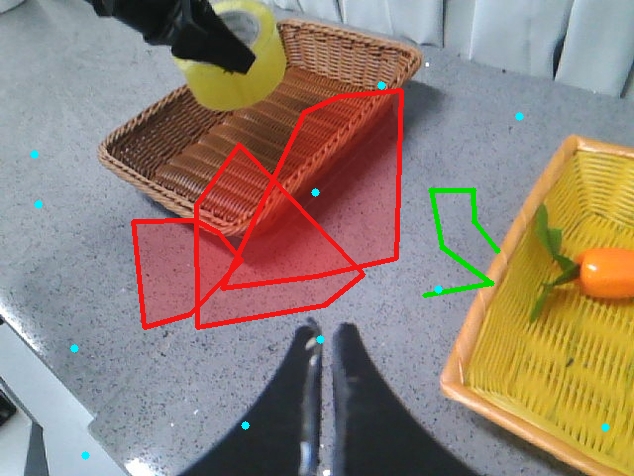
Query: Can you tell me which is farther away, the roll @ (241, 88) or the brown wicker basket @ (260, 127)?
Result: the brown wicker basket
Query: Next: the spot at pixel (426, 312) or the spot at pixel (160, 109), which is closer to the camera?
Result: the spot at pixel (426, 312)
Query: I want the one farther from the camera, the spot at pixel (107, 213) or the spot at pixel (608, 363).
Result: the spot at pixel (107, 213)
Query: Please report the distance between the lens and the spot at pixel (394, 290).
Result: 45.0 centimeters
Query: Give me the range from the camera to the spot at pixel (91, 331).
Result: 47.0 centimeters
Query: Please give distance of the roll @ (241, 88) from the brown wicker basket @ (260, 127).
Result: 14.2 centimeters
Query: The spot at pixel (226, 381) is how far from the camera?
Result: 41.6 centimeters
